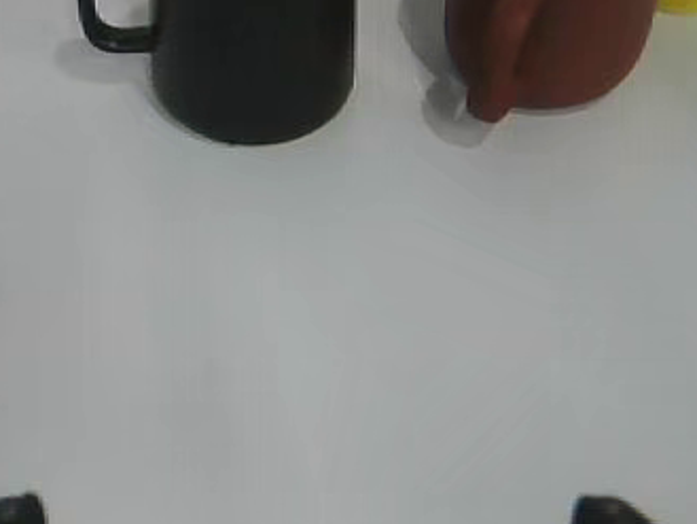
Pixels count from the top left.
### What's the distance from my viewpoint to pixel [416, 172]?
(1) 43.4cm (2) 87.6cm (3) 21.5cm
1

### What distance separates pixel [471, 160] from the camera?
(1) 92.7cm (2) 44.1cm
2

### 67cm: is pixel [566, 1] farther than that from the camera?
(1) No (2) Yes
1

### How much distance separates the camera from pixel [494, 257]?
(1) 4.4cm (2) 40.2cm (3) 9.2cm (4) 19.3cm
2

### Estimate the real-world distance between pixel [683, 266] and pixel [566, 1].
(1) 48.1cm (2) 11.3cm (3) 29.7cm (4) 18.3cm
2

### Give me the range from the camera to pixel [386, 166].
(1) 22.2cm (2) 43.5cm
2

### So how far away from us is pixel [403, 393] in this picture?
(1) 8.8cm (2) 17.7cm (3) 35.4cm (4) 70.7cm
3

